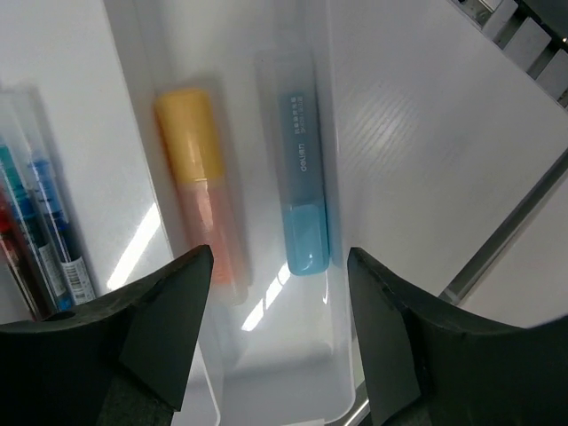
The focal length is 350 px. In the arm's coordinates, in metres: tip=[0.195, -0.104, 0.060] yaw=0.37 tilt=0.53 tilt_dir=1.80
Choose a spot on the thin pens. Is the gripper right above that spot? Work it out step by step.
Thin pens: at (43, 214)
Spot straight below the gripper: (274, 215)
Offset right in the image ~ -0.116 m
Offset up in the image ~ 0.008 m
Image right, in the arm's axes = (cos(yaw), sin(yaw)) = (cos(0.37), sin(0.37)) = (0.932, 0.362)
Image up, in the arm's axes = (-sin(yaw), cos(yaw)) = (-0.362, 0.932)
Move = offset right * image right + offset up * image up = -0.116 * (0.932, 0.362) + 0.008 * (-0.362, 0.932) = (-0.111, -0.035) m
Target = tip + move = (0.195, -0.104) + (-0.111, -0.035) = (0.084, -0.139) m
Length of the move = sqrt((-0.111)**2 + (-0.035)**2) = 0.116 m
Lined up (within 0.02 m)? 0.116 >= 0.02, so no
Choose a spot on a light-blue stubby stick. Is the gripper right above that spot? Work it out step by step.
Light-blue stubby stick: at (304, 177)
Spot straight below the gripper: (274, 215)
Offset right in the image ~ 0.016 m
Offset up in the image ~ 0.022 m
Image right, in the arm's axes = (cos(yaw), sin(yaw)) = (cos(0.37), sin(0.37)) = (0.932, 0.362)
Image up, in the arm's axes = (-sin(yaw), cos(yaw)) = (-0.362, 0.932)
Move = offset right * image right + offset up * image up = 0.016 * (0.932, 0.362) + 0.022 * (-0.362, 0.932) = (0.007, 0.026) m
Target = tip + move = (0.195, -0.104) + (0.007, 0.026) = (0.202, -0.078) m
Length of the move = sqrt(0.007**2 + 0.026**2) = 0.027 m
Lined up (within 0.02 m)? 0.027 >= 0.02, so no
